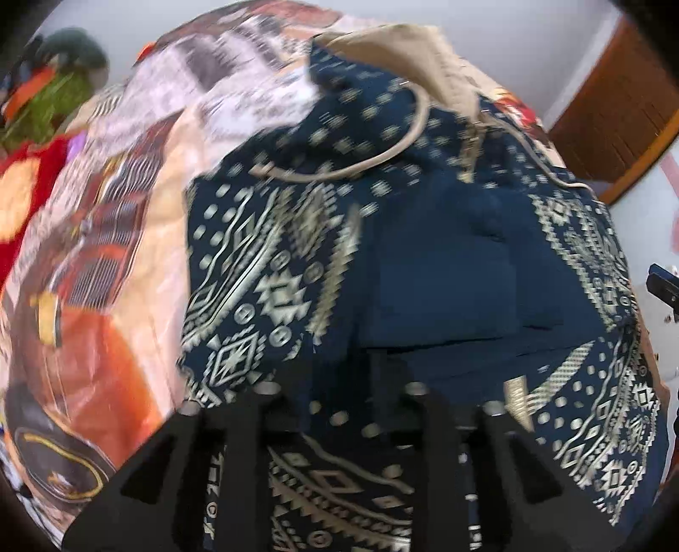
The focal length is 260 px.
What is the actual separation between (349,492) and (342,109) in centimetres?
24.4

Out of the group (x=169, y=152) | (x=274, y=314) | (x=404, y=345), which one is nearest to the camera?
(x=404, y=345)

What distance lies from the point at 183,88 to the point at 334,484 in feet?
1.508

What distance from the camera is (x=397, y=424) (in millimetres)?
67

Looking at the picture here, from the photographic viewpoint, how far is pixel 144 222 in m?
0.178

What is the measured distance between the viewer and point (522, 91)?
1153mm

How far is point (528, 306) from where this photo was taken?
0.492 feet

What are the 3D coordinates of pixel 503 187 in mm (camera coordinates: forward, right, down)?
(201, 152, -80)

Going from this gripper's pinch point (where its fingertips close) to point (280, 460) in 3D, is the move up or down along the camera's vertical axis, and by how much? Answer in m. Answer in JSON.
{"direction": "down", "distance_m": 0.074}

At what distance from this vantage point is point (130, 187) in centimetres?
17.4

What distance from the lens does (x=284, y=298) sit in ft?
0.560

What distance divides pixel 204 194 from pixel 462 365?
0.228m

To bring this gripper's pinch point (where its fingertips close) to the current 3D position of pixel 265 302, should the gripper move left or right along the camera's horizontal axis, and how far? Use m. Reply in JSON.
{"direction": "left", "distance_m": 0.051}

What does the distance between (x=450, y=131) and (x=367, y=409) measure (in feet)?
0.743

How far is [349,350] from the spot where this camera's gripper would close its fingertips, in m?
0.019

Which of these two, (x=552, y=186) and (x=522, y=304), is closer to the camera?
(x=522, y=304)

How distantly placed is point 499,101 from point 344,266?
1.398 feet

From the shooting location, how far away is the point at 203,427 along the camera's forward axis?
0.063 m

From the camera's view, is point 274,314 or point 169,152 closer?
point 274,314

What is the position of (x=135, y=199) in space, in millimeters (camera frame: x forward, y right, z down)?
(173, -184, -66)

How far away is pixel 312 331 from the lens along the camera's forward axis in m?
0.159

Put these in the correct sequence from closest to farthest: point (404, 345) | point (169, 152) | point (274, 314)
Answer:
point (404, 345), point (274, 314), point (169, 152)

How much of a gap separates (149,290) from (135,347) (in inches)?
1.89

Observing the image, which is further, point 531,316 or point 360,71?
point 360,71

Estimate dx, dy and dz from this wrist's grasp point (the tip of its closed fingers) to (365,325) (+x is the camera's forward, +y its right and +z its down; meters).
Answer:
(0.011, 0.014, -0.006)

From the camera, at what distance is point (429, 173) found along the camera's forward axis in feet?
0.646

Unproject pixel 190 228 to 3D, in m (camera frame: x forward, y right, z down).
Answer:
(0.185, -0.123, -0.037)
